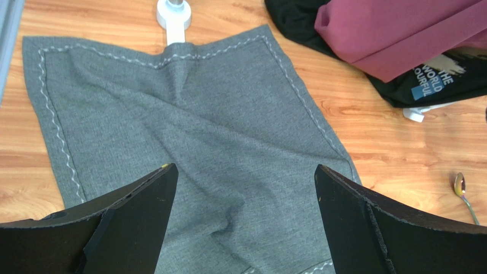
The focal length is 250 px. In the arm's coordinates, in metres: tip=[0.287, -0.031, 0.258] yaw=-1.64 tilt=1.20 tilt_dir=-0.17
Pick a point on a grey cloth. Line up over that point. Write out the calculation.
Grey cloth: at (205, 107)
Going straight down, the gripper lands at: (205, 199)
Error right in the picture ≈ -0.010 m
Error up in the picture ≈ 0.153 m
Picture right, in the arm's axes = (cos(yaw), sin(yaw)) = (cos(-1.64), sin(-1.64)) = (-0.069, -0.998)
Picture up, in the arm's axes = (-sin(yaw), cos(yaw)) = (0.998, -0.069)
Move = error right · picture right + error up · picture up = -0.010 · (-0.069, -0.998) + 0.153 · (0.998, -0.069) = (0.153, -0.001) m
Target = tip + move = (0.287, -0.031) + (0.153, -0.001) = (0.440, -0.032) m
Distance to move = √(0.153² + (-0.001)²) = 0.153 m
Lined up before moving (within 0.02 m)? 0.153 ≥ 0.02, so no
